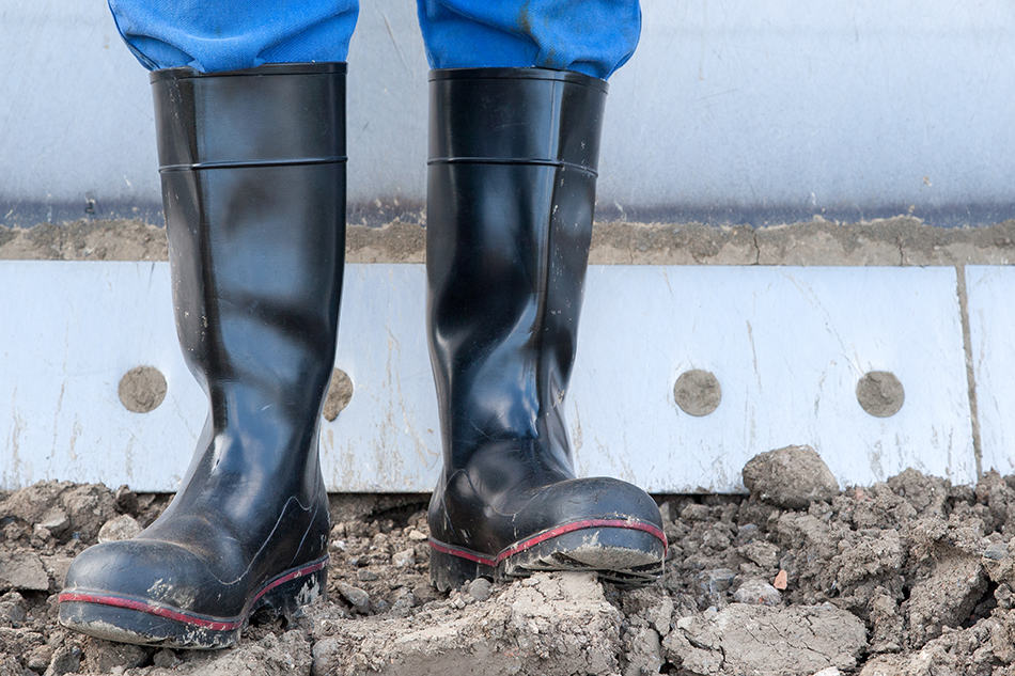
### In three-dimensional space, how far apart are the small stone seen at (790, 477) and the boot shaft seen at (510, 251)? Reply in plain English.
~33.2 centimeters

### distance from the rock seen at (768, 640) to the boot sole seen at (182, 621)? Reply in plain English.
I'd say 37.8 centimeters.

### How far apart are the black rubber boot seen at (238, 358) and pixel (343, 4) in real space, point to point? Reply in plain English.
That's roughly 24.7 centimeters.

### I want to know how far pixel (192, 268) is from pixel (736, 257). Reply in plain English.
About 63.1 centimeters apart.

